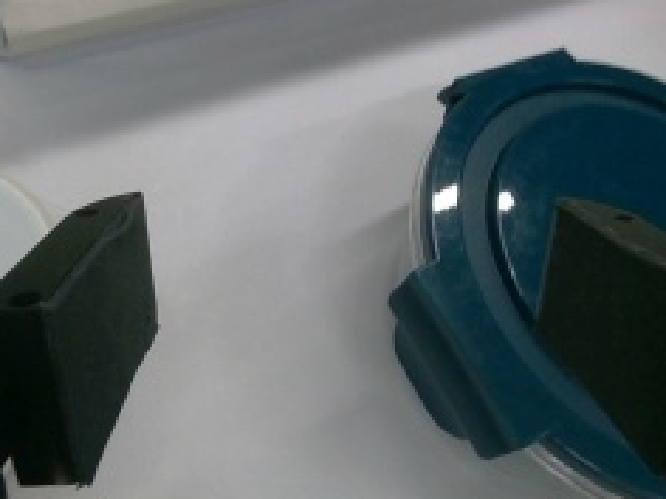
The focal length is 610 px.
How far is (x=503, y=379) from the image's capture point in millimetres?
152

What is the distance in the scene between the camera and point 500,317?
160 mm

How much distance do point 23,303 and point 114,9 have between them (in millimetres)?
202

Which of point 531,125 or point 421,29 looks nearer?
point 531,125

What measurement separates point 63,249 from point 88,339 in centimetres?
1.4

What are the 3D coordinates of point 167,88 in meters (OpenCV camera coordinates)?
(-0.067, -0.065, 0.243)

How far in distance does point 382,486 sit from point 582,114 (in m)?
0.136

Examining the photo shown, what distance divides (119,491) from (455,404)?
98 mm

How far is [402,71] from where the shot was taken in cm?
28.4

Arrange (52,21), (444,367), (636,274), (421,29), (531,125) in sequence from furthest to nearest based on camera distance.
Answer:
(421,29)
(52,21)
(531,125)
(444,367)
(636,274)

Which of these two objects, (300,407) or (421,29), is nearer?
(300,407)

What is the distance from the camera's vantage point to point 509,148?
7.32 inches

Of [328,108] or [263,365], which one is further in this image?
[328,108]

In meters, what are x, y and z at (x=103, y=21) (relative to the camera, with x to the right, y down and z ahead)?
(-0.091, -0.090, 0.237)

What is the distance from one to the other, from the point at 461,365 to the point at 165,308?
99 mm

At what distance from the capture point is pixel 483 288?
16.3cm

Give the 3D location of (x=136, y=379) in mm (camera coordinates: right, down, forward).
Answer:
(-61, 40, 187)

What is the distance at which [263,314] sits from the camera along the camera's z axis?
0.210 meters

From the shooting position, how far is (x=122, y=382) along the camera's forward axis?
0.300ft

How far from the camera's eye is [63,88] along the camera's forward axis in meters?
0.230

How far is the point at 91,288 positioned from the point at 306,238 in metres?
0.149

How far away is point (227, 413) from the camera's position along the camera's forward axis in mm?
191

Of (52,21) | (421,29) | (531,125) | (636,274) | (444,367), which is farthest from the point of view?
(421,29)
